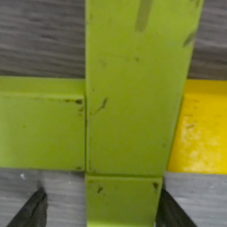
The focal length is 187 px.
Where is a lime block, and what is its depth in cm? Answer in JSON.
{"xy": [121, 220], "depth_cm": 7.7}
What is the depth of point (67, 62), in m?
0.07
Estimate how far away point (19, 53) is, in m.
0.07
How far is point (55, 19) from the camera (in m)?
0.06
